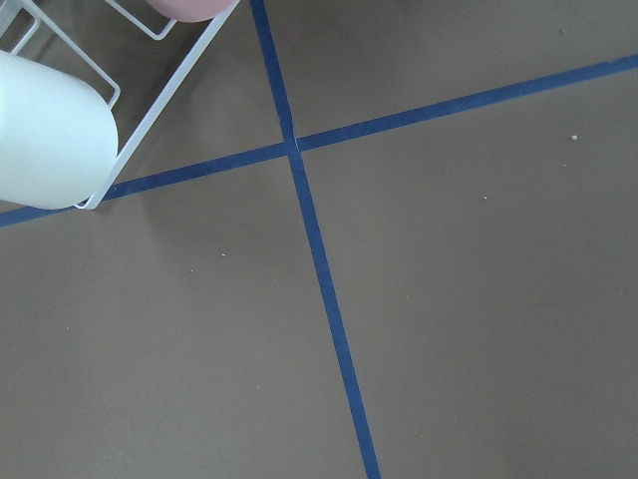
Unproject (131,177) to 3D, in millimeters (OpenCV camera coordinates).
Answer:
(-138, -48, 339)

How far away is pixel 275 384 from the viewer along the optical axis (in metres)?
0.342

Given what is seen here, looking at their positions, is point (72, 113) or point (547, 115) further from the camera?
point (547, 115)

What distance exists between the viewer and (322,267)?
0.339 metres

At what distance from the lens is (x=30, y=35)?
331 millimetres

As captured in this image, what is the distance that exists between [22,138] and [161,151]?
0.146 meters

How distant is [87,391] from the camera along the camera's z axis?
344mm

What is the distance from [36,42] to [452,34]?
0.984ft

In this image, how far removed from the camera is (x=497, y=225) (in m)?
0.335

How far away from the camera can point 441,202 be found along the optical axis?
0.336 metres

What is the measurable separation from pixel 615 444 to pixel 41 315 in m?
0.434

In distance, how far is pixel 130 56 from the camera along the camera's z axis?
0.335 m

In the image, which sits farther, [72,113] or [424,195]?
[424,195]

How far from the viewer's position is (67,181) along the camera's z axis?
9.09 inches

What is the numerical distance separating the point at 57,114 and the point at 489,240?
0.916ft

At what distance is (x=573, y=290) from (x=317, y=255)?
187mm

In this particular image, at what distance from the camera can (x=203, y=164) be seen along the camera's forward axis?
337 mm

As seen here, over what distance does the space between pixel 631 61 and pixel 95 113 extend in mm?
357

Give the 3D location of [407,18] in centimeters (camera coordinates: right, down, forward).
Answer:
(6.3, -16.0, 33.2)

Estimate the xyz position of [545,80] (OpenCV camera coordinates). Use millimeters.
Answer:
(162, -116, 331)
